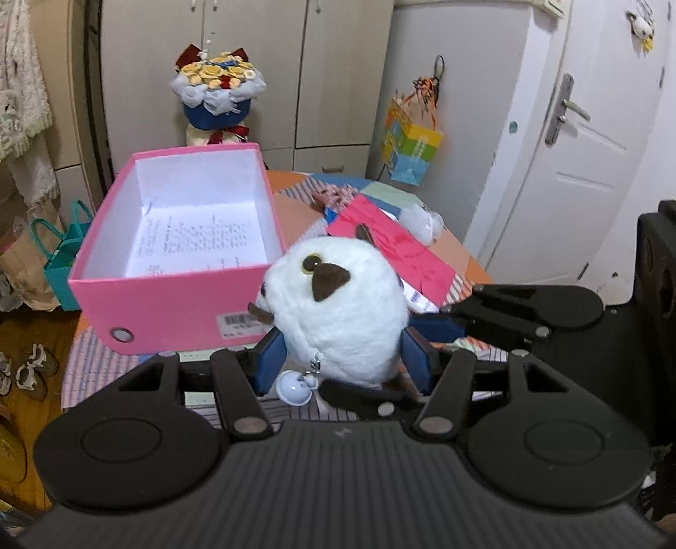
Q1. How far away from the viewer does the spot at column 354, row 59 sit in mm? Just the number.
A1. 993

Q2. How far away from the viewer does the spot at column 239, row 41 sit in mm? Just the number.
A2. 790

Q3. How far away from the viewer does the spot at column 140, row 360 sit in mm? Just the number.
A3. 275

Q4. How far away from the viewer does the spot at column 244, row 33 sit in mm? Just the number.
A4. 777

